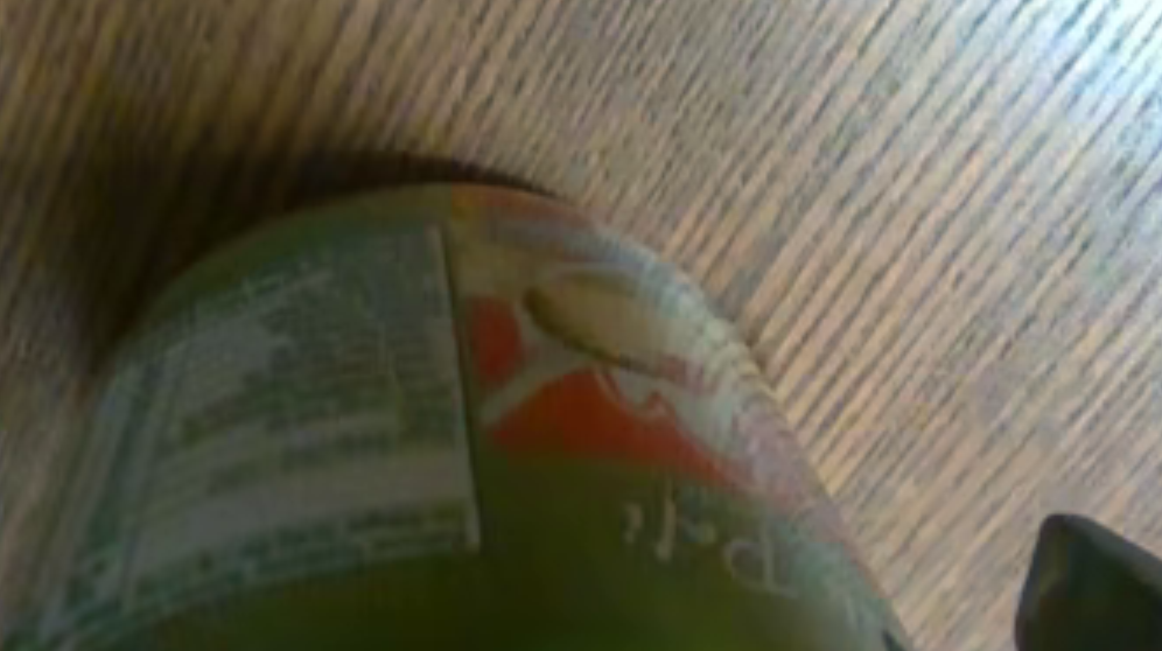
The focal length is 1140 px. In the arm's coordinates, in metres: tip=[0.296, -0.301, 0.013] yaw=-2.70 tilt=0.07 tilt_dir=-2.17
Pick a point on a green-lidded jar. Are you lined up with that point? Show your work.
Green-lidded jar: at (446, 561)
Where the gripper would land: (427, 424)
Offset right in the image ≈ -0.002 m
Offset up in the image ≈ 0.029 m (measured in the arm's xy plane; from this camera angle, the point appears below the landing spot)
Image right, in the arm's axes = (cos(yaw), sin(yaw)) = (cos(-2.70), sin(-2.70)) = (-0.904, -0.427)
Image up, in the arm's axes = (-sin(yaw), cos(yaw)) = (0.427, -0.904)
Move = offset right × image right + offset up × image up = -0.002 × (-0.904, -0.427) + 0.029 × (0.427, -0.904) = (0.014, -0.025) m
New position = tip + move = (0.296, -0.301) + (0.014, -0.025) = (0.310, -0.326) m
Length of the move = √(0.014² + (-0.025)²) = 0.029 m
Lined up (within 0.02 m)? 0.029 ≥ 0.02, so no
